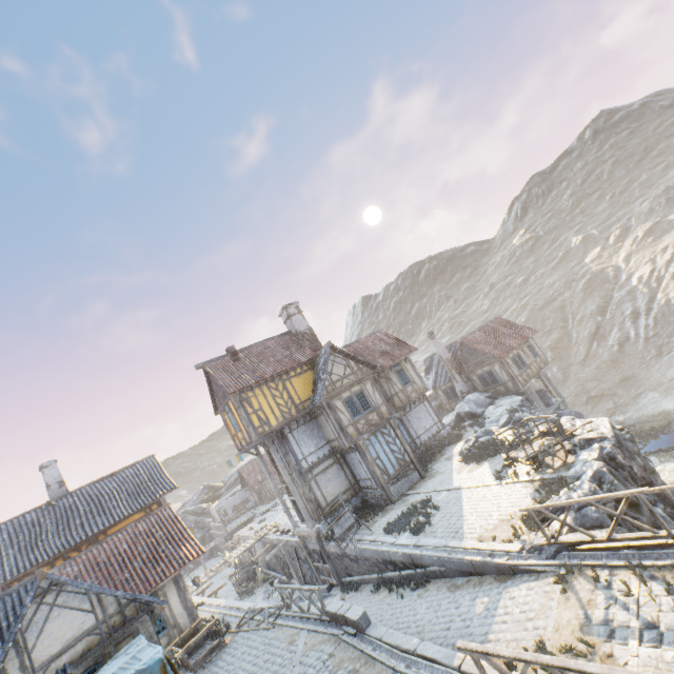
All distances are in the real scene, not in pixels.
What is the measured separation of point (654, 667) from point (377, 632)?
21.6 feet

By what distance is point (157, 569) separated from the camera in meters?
16.0

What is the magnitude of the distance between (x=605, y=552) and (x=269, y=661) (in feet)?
36.2

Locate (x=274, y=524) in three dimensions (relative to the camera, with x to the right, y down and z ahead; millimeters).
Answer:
(-5508, 16525, 29625)

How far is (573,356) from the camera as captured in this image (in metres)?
48.3

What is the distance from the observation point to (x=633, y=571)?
7.04 metres

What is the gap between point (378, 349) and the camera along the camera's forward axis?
2591 centimetres

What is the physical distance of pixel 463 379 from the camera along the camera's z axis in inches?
1233

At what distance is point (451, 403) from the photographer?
1357 inches

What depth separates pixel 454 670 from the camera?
7.27 meters

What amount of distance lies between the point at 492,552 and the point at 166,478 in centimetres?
2098

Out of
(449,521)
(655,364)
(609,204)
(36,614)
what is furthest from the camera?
(609,204)

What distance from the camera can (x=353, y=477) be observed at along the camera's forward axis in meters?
21.5

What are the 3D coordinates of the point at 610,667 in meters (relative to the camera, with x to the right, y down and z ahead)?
(3.68, 4.45, 4.54)

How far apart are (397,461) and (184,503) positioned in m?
58.4

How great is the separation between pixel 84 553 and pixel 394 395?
1894 cm

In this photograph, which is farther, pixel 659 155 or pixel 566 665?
pixel 659 155

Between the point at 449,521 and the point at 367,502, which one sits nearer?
the point at 449,521

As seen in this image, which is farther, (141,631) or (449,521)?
(449,521)

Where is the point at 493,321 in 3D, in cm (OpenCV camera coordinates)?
(1555, -152, 3350)

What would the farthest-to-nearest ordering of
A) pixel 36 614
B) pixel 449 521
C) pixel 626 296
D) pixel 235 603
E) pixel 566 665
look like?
pixel 626 296 > pixel 235 603 > pixel 449 521 > pixel 36 614 > pixel 566 665

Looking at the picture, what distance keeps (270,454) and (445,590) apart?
46.1 ft

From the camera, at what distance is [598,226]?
71.5m
